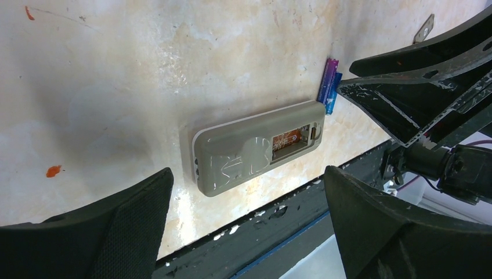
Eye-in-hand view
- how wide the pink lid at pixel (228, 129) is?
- not in view
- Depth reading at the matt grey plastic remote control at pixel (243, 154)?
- 17.7 centimetres
